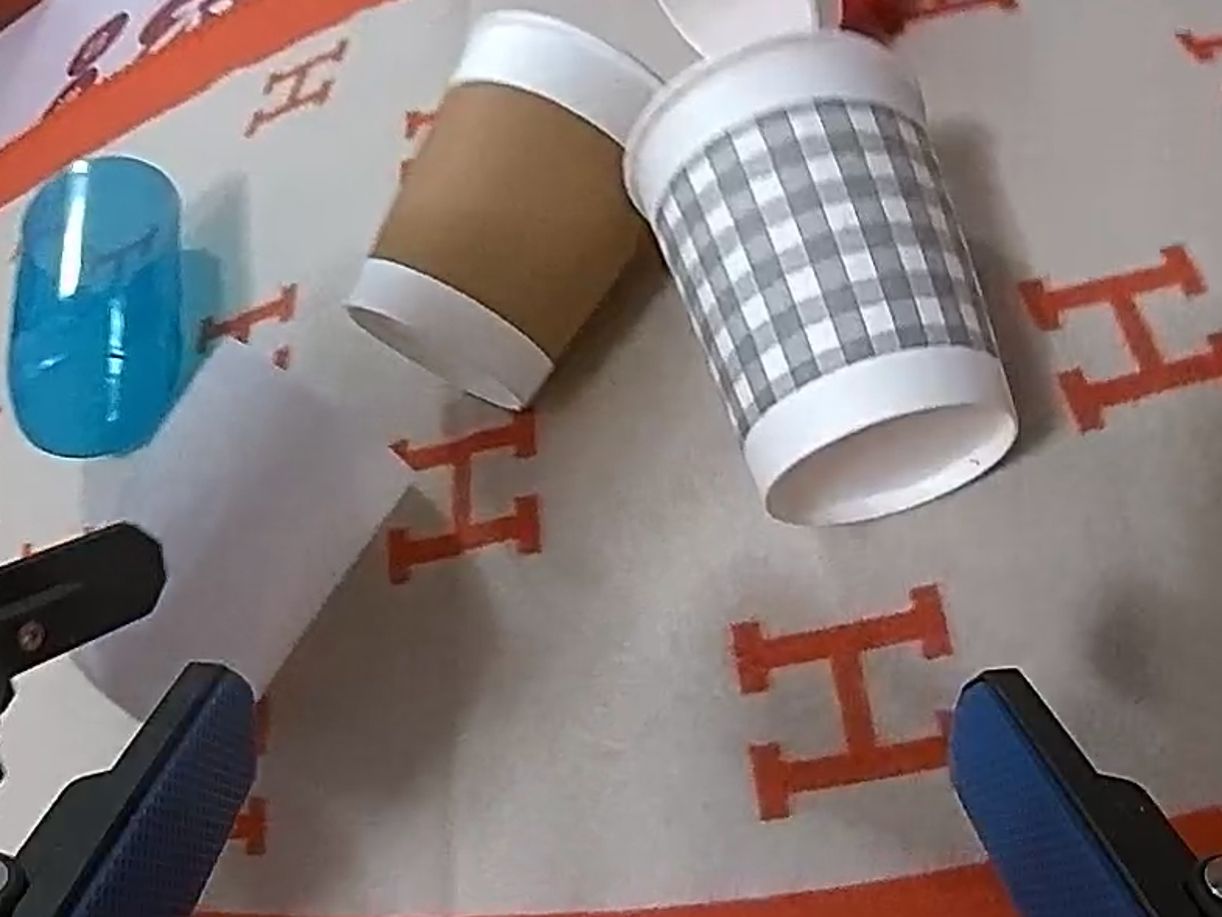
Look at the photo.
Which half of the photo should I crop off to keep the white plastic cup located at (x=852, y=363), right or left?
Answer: left
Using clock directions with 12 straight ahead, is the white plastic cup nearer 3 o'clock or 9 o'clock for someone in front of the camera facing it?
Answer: 9 o'clock
